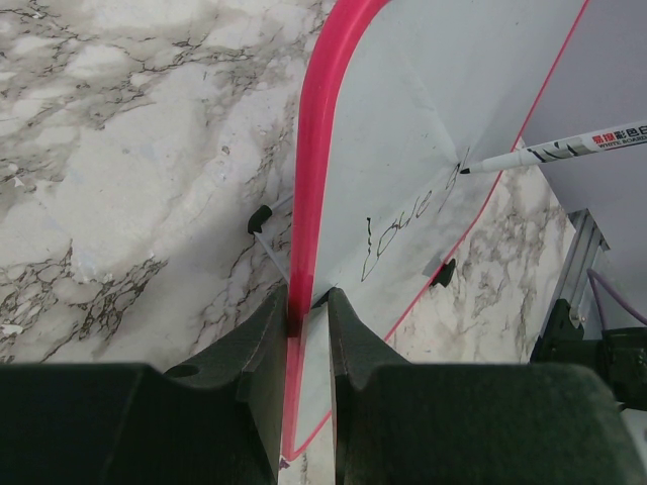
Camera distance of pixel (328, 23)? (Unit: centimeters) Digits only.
7.4
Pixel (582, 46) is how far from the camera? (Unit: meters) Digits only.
0.548
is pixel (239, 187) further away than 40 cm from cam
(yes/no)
No
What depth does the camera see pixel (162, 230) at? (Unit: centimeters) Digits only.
27.4
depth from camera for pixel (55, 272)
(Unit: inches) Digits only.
9.2
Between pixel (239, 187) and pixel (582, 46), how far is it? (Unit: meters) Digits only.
0.539
